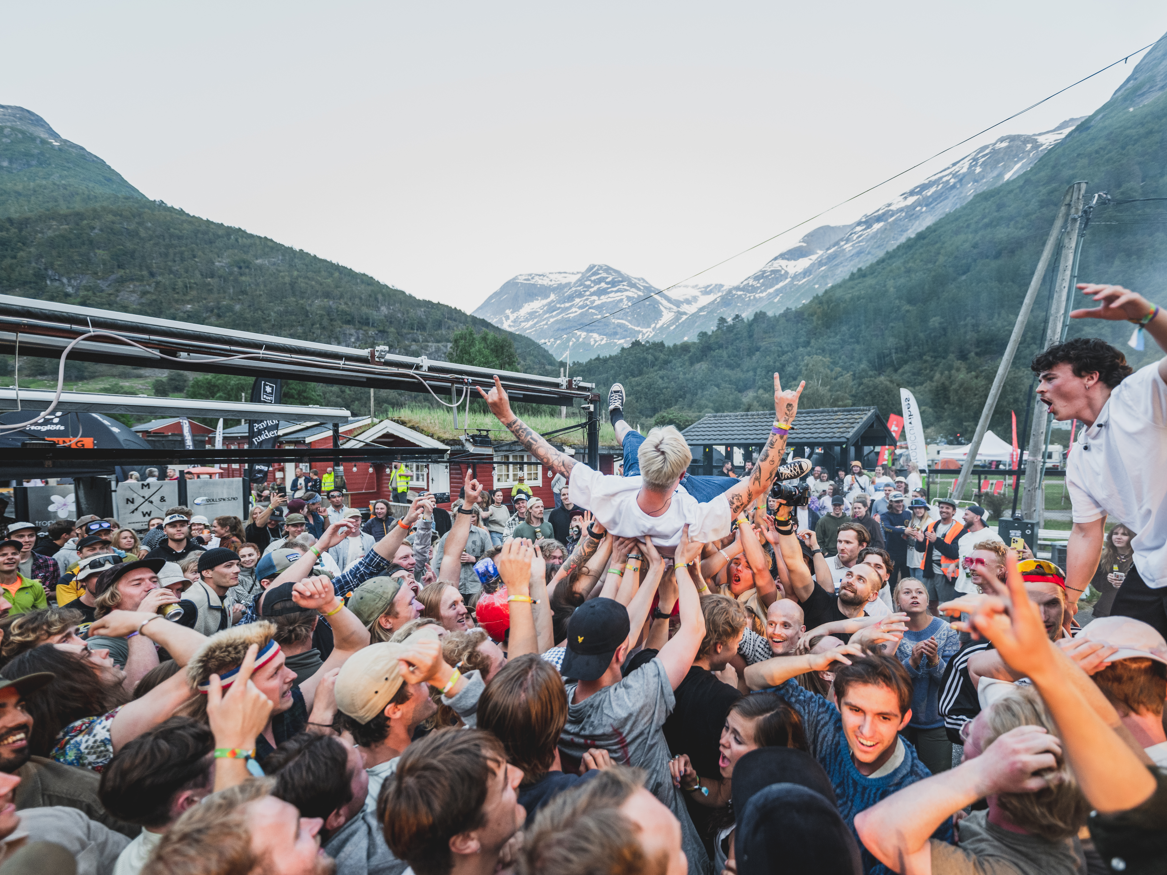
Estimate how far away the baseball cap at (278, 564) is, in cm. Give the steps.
Opposite edges: (257, 580), (299, 543)
Real span ≈ 24.6 cm
Span in the image = √((299 - 257)² + (580 - 543)²) = 56 px
Focal length ≈ 550 px
Depth = focal length · real span / span in the image = 550 · 24.6 / 56 = 241.6 cm
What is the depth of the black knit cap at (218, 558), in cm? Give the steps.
Opposite edges: (197, 566), (238, 553)
Real span ≈ 25.6 cm
Span in the image = √((238 - 197)² + (566 - 553)²) = 43 px
Depth = focal length · real span / span in the image = 550 · 25.6 / 43 = 327.4 cm
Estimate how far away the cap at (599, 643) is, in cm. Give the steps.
Opposite edges: (603, 598), (588, 681)
Real span ≈ 24.8 cm
Span in the image = √((603 - 588)² + (681 - 598)²) = 84 px
Depth = focal length · real span / span in the image = 550 · 24.8 / 84 = 162.4 cm
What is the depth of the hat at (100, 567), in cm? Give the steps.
Opposite edges: (75, 579), (120, 556)
Real span ≈ 31.5 cm
Span in the image = √((120 - 75)² + (579 - 556)²) = 51 px
Depth = focal length · real span / span in the image = 550 · 31.5 / 51 = 339.7 cm
